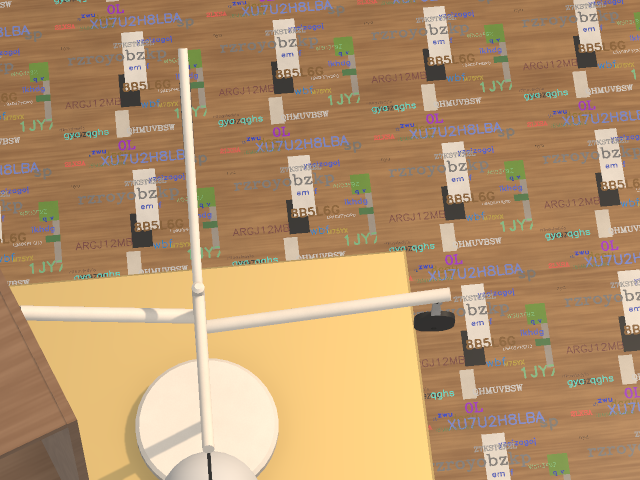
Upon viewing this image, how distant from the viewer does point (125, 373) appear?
195.2 cm

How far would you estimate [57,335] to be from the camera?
6.442 ft

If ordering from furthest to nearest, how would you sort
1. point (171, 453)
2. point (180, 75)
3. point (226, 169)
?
point (226, 169)
point (171, 453)
point (180, 75)

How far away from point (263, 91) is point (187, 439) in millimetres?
1122

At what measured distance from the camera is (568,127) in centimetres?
298.1

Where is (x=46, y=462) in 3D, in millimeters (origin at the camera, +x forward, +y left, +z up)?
(1683, 176, -144)

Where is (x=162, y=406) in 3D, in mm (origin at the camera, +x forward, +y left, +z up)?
(1927, 116, -123)

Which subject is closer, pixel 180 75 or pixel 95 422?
pixel 180 75

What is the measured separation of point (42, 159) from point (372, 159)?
0.37m

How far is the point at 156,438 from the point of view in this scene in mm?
1917

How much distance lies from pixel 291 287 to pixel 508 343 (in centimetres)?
92.4

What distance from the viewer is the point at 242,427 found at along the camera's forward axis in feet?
6.31

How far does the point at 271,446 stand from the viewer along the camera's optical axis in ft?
6.29

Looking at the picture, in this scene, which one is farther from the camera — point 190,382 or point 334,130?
point 334,130

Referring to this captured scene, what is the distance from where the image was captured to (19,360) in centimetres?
147.3

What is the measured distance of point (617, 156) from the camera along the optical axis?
2.97m

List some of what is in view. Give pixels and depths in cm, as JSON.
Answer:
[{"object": "key", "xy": [434, 319], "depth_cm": 176.6}]

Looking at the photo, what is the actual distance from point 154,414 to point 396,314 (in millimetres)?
200
